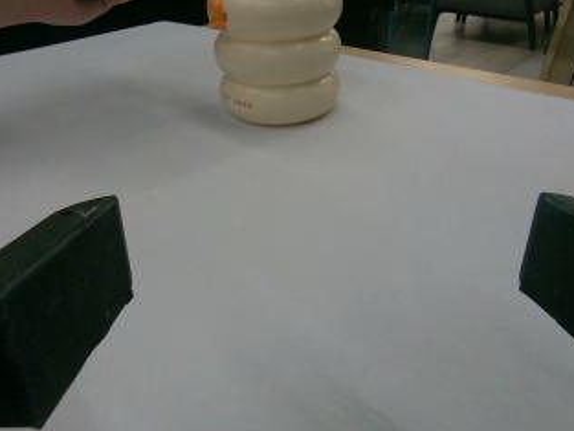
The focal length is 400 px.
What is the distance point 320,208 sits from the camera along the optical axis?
232 millimetres

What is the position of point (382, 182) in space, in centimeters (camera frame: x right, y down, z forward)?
(6.0, -2.1, 25.0)

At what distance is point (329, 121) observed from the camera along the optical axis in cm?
32.9

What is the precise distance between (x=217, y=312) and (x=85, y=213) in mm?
104

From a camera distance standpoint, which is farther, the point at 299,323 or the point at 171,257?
the point at 171,257

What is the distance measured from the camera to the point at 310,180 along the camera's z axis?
257 mm

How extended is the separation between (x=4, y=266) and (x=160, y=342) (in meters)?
0.112

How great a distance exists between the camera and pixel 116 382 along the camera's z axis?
0.150m

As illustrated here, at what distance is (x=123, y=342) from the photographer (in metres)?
0.165

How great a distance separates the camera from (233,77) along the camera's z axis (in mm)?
310

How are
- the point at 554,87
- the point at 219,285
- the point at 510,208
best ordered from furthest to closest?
1. the point at 554,87
2. the point at 510,208
3. the point at 219,285

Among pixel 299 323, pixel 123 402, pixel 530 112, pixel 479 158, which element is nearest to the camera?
pixel 123 402

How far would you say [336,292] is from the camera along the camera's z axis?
0.180 m

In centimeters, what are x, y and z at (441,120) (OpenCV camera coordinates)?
(12.5, -7.8, 32.1)

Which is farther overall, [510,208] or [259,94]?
[259,94]

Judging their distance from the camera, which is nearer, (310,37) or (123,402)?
(123,402)

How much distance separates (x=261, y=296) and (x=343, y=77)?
30.6 centimetres

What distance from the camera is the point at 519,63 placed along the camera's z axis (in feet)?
8.619

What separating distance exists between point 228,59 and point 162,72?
0.625 feet

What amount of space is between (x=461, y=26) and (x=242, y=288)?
13.305 feet

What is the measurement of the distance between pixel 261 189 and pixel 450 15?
4.371 m

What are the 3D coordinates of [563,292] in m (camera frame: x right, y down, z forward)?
(0.056, 0.016, 0.078)

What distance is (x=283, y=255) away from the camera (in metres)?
0.201
